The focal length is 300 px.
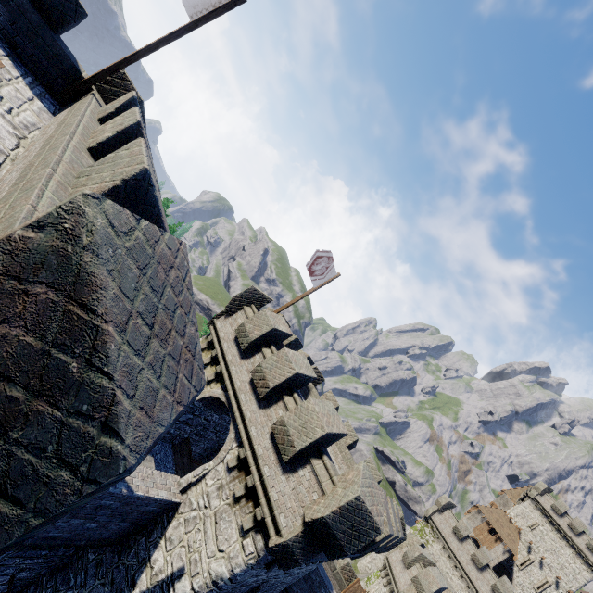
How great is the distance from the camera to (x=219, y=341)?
47.8 feet

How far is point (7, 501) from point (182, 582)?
11651 mm

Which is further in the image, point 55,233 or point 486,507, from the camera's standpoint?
point 486,507

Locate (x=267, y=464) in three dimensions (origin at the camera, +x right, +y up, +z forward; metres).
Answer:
(-1.00, -5.79, 10.20)

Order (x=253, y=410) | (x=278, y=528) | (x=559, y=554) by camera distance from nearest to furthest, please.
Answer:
(x=278, y=528) < (x=253, y=410) < (x=559, y=554)

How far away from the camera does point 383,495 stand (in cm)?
951

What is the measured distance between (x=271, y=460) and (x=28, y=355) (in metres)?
10.4

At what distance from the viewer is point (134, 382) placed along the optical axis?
148cm

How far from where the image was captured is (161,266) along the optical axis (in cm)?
203

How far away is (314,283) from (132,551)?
12.8 m

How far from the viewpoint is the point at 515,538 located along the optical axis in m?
44.5

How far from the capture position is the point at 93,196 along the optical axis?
1.37 m

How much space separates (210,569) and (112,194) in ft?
37.7

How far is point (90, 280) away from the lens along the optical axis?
52.6 inches

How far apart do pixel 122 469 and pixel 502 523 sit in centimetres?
6505

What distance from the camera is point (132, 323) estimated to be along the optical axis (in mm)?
1543

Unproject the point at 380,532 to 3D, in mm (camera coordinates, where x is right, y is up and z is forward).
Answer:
(2369, -6661, 8375)

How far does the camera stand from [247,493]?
10297 millimetres

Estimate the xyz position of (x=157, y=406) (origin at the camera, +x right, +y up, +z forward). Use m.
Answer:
(-0.79, -0.62, 1.68)

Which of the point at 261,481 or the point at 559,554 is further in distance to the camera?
the point at 559,554

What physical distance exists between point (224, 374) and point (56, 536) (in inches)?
272

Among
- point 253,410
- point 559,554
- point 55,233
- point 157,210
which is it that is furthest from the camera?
point 559,554

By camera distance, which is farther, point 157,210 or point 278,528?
point 278,528
